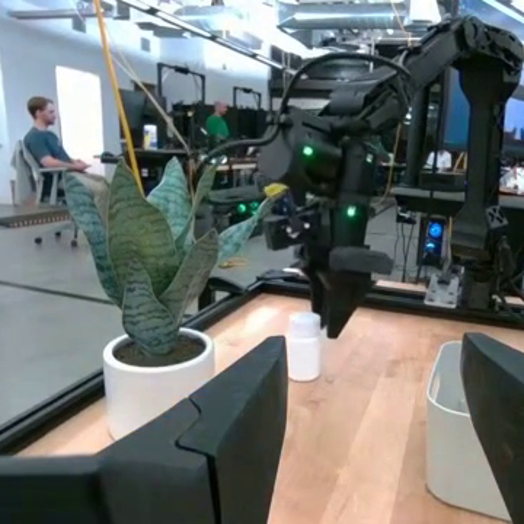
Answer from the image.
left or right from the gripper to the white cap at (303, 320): left
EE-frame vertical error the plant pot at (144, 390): down by 16.9 cm
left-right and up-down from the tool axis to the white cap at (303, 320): left by 4.0 cm; down by 18.6 cm
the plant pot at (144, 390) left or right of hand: left
